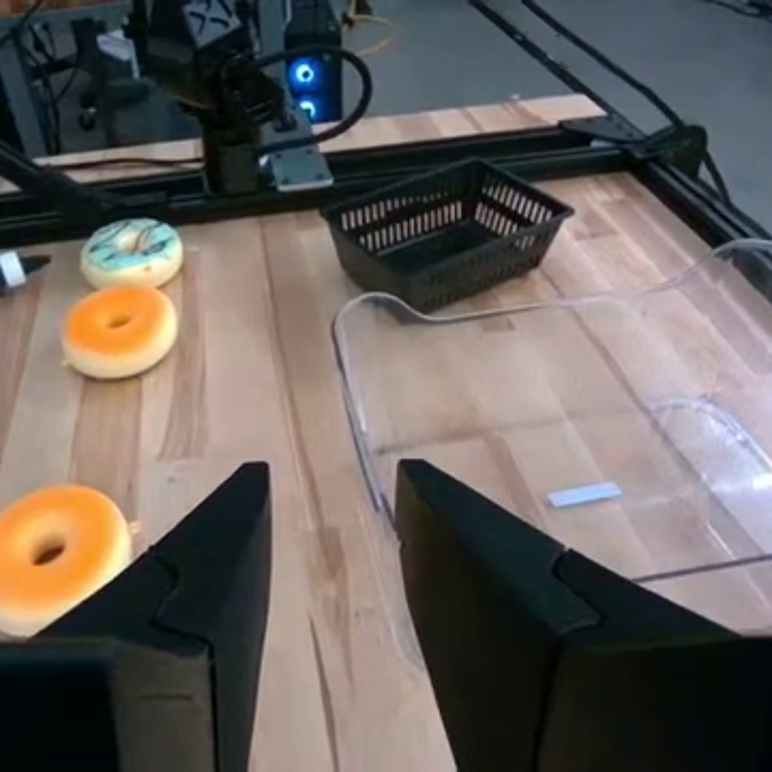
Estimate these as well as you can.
Is more or less of the iced doughnut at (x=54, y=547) found on the photo's right half than on its left half? Answer: less
If the photo were rotated 360 degrees, which side would the iced doughnut end up on, right or left? Answer: left
